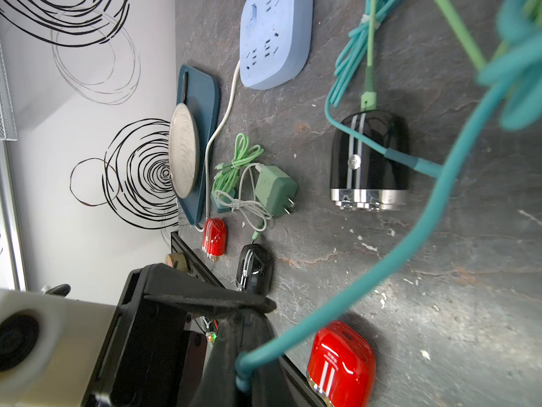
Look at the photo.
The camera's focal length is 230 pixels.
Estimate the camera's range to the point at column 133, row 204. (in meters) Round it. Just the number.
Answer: 0.64
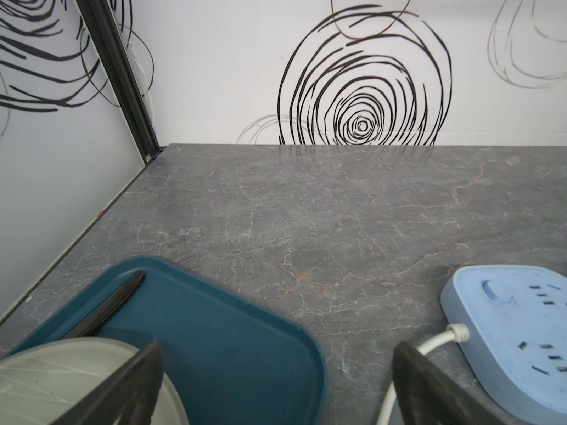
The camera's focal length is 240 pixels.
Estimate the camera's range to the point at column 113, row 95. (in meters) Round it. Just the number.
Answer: 0.42
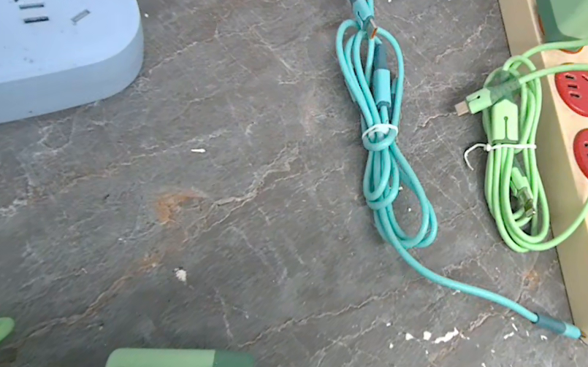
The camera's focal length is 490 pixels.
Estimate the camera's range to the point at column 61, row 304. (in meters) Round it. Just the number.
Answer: 0.21
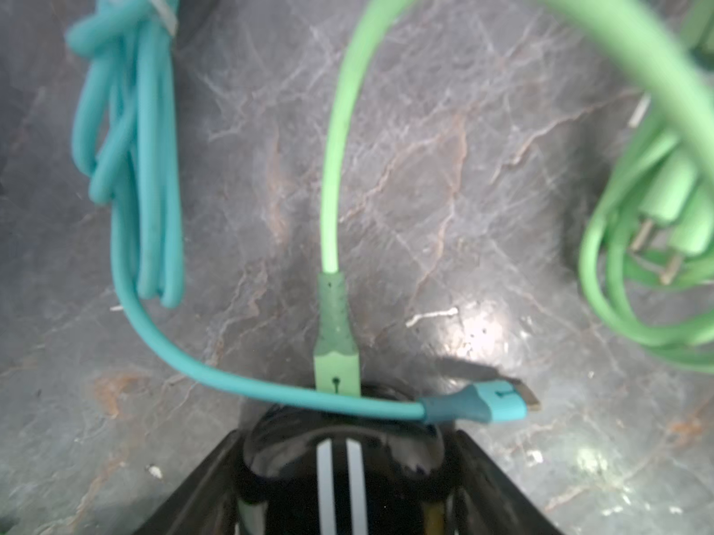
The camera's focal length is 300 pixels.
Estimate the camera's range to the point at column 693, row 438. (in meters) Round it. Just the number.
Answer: 0.10
